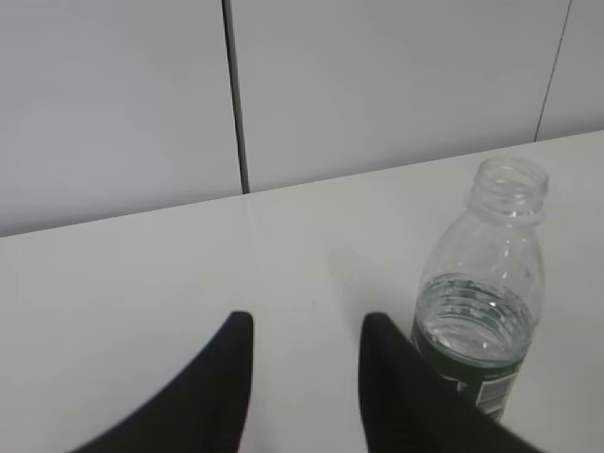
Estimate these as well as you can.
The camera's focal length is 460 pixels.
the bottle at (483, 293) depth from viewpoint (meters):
0.22
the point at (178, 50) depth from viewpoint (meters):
0.42
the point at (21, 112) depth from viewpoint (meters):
0.42
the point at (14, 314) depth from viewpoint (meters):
0.37
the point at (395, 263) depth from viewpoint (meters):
0.41
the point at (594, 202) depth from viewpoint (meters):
0.49
